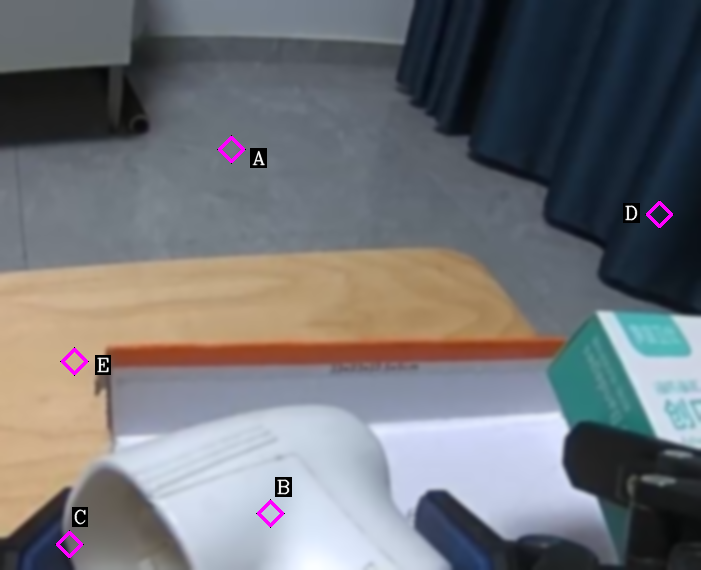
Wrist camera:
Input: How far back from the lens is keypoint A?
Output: 52.4 inches
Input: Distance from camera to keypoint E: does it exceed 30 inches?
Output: nope
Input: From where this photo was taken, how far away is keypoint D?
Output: 44.4 inches
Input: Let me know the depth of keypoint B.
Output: 4.1 inches
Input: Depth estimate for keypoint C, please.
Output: 4.4 inches
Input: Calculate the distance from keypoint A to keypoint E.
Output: 42.0 inches
